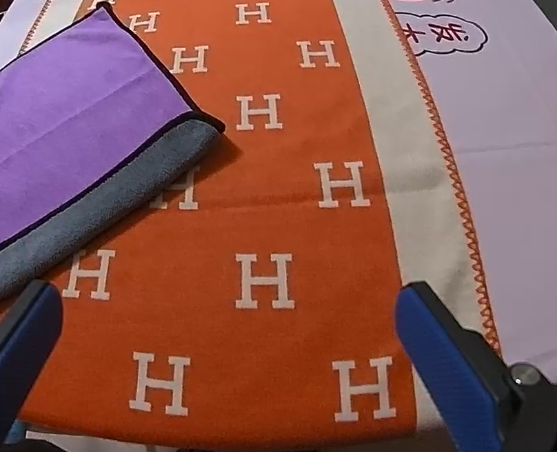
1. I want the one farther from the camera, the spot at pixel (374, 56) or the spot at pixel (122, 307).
That's the spot at pixel (374, 56).
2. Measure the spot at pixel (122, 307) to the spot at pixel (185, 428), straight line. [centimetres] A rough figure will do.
It's about 11 centimeters.
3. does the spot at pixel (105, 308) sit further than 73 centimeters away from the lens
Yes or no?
No.
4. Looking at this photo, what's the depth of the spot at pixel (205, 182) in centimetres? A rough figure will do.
It's 38 centimeters away.
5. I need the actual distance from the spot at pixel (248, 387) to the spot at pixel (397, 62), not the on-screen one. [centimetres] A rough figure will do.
Looks like 37 centimeters.
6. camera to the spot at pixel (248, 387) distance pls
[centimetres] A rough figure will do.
Around 29 centimeters.
